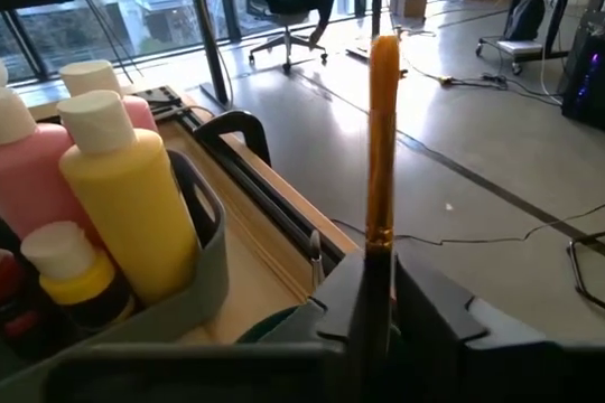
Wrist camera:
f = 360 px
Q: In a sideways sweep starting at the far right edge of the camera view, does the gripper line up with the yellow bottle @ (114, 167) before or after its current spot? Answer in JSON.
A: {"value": "after"}
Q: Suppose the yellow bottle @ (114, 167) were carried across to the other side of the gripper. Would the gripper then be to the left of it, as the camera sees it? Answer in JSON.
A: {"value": "yes"}
